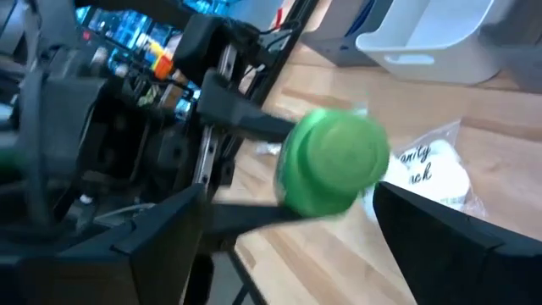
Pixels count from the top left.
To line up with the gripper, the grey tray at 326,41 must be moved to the left in this image.
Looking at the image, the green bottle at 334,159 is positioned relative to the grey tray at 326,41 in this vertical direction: down.
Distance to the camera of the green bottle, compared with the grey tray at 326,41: closer.
